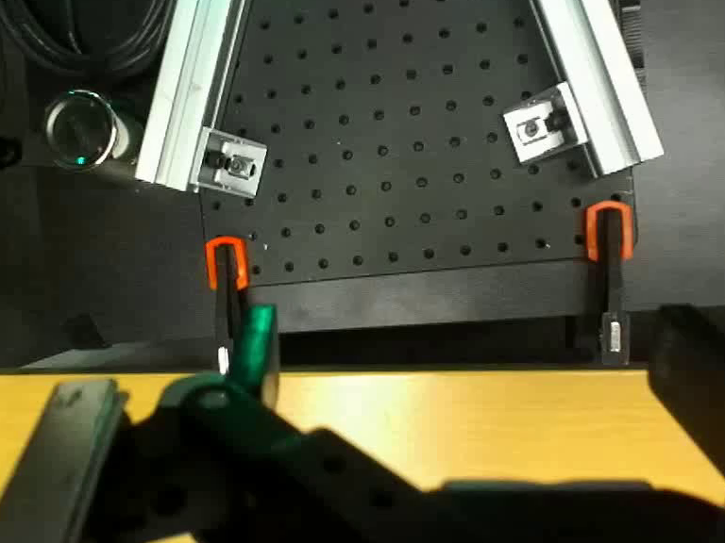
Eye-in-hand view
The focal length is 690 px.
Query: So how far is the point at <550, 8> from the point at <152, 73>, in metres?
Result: 0.241 metres or so.
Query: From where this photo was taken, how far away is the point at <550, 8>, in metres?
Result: Looks like 0.372 metres.
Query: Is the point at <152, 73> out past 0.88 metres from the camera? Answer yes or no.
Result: no
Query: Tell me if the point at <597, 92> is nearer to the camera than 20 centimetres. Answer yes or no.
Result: no
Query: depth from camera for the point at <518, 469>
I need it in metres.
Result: It's roughly 0.442 metres from the lens.
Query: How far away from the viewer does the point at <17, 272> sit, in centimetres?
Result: 134.2 centimetres, roughly.
